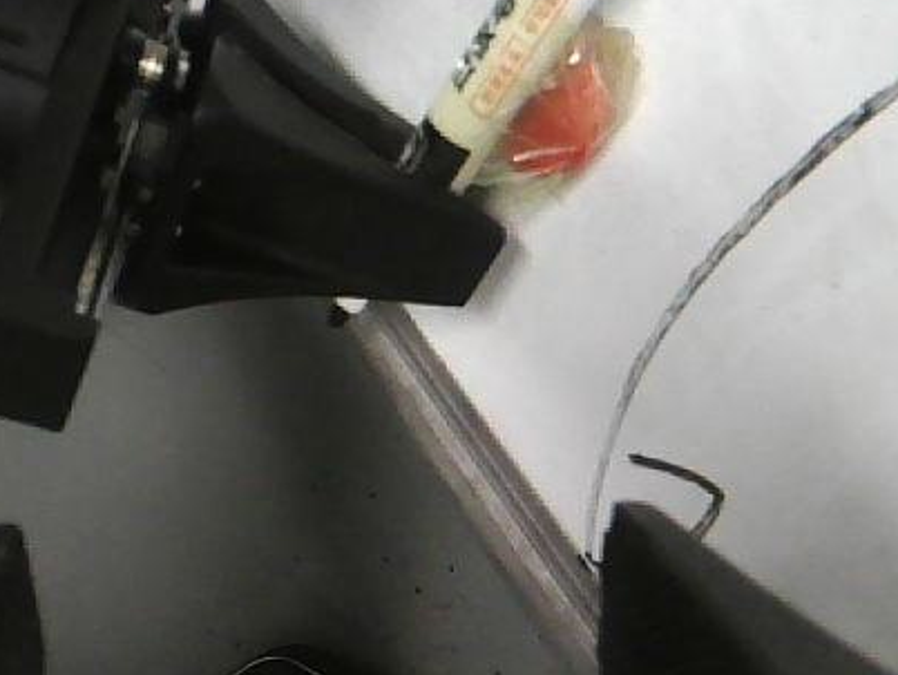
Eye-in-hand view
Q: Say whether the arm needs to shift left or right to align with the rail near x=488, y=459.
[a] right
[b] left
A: [a]
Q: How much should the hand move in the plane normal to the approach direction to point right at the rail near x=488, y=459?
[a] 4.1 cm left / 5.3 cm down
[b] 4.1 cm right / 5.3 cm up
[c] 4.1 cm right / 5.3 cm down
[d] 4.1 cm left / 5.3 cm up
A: [c]
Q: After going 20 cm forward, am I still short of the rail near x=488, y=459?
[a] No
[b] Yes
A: [a]
